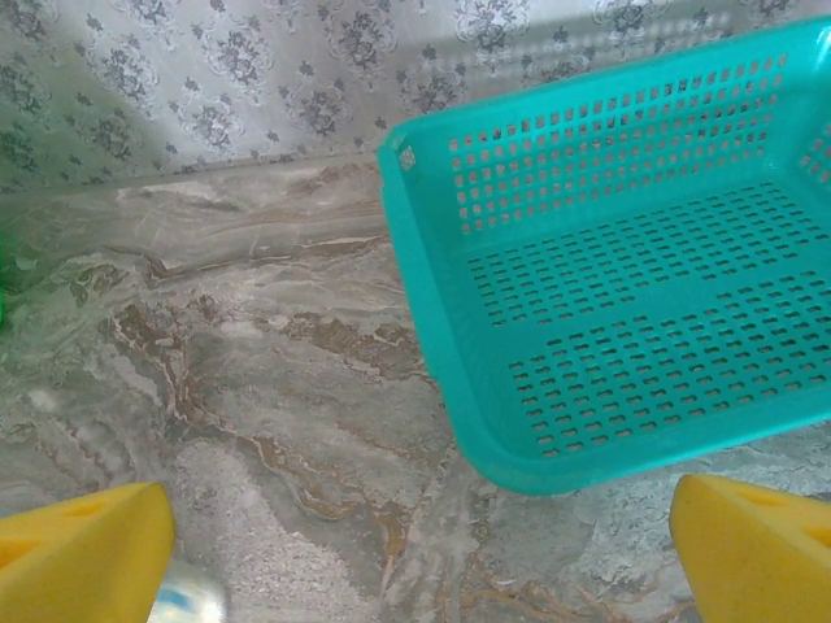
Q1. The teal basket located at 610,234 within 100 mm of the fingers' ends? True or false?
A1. False.

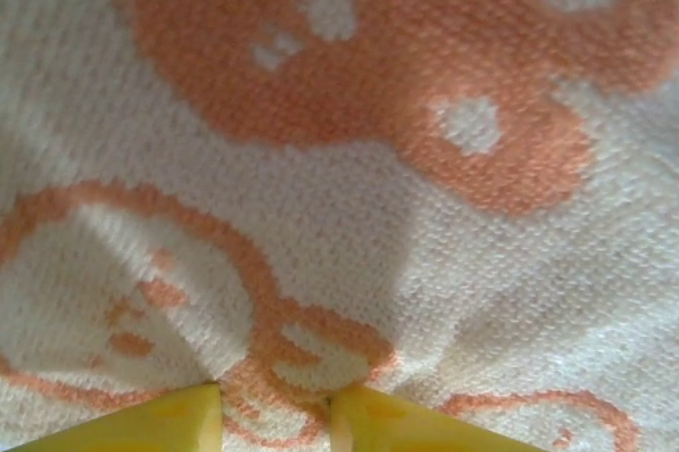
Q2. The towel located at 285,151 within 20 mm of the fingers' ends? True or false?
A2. False.

